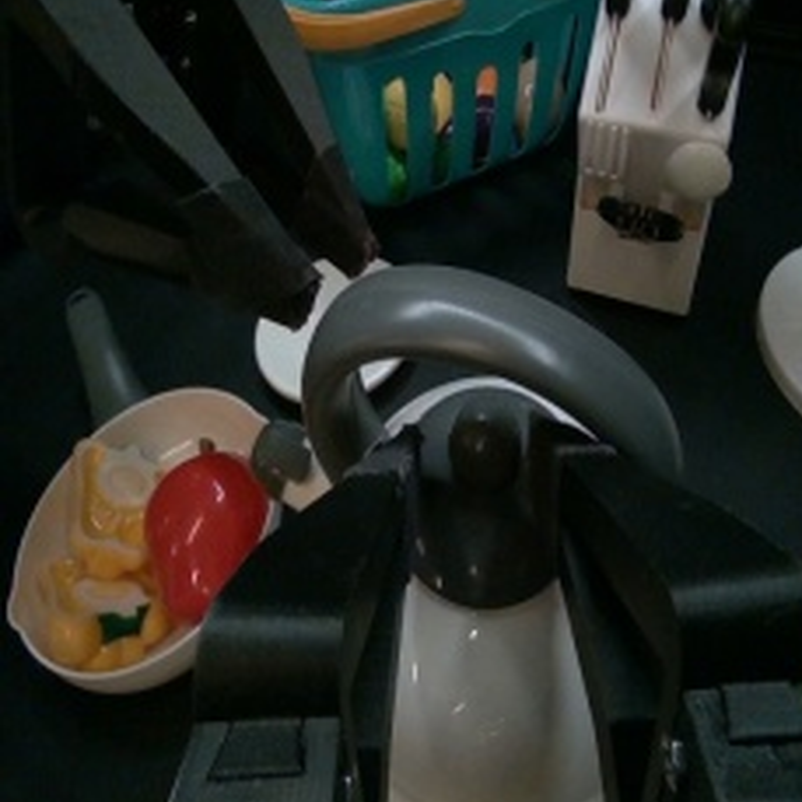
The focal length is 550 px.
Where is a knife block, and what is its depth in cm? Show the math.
Pixel: (649, 180)
Edges: (580, 136), (727, 149)
Apparent size = √((727 - 580)² + (149 - 136)²) = 148 px
True size ≈ 6.9 cm
Depth = focal length · true size / apparent size = 550 · 6.9 / 148 = 25.6 cm
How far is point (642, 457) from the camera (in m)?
0.114
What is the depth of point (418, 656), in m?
0.148
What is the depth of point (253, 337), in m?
0.366
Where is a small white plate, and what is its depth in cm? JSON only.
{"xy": [281, 351], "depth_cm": 34.6}
